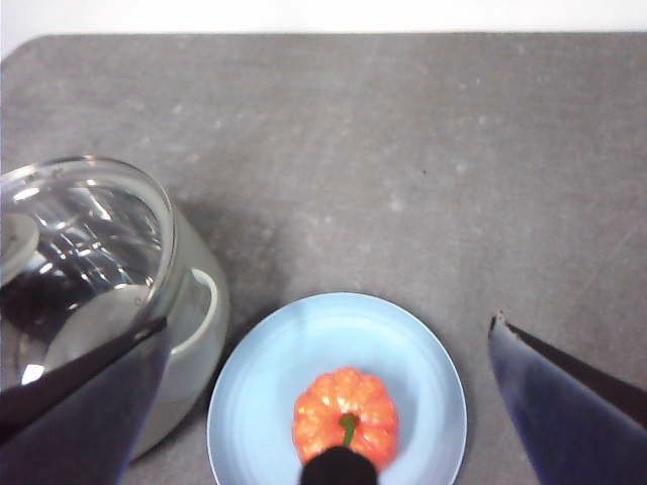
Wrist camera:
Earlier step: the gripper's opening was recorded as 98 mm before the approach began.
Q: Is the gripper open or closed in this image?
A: It is open.
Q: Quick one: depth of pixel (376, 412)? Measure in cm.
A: 31.7
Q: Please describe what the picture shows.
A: A gripper is positioned above a grey surface holding a light blue plate with a small orange pumpkin-like object, beside a pot with a transparent lid.
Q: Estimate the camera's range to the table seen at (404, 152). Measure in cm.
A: 54.1
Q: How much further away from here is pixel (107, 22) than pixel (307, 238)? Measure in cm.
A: 34.1
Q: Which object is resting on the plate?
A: An orange toy pumpkin.
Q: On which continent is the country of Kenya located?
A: Africa
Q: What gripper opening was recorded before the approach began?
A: 98 mm
